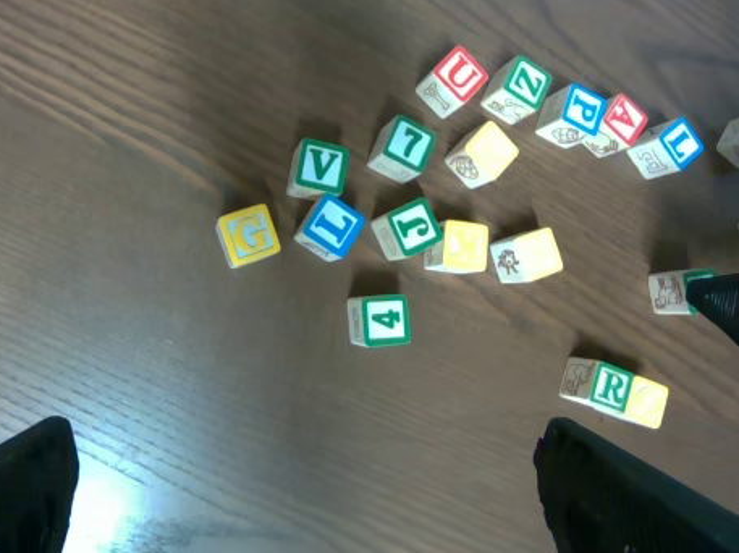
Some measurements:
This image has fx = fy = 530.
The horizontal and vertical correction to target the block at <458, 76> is 10.3 centimeters right and 3.0 centimeters up.
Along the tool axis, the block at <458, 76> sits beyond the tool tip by 29.5 centimeters.
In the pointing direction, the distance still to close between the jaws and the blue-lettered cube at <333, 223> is 22.7 centimeters.
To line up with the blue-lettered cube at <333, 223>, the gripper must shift right.
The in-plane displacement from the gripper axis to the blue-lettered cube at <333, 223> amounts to 1.9 centimeters right and 4.8 centimeters down.
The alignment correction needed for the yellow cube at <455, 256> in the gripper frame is 9.7 centimeters right and 7.2 centimeters down.
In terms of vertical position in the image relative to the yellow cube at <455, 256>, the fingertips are further down.
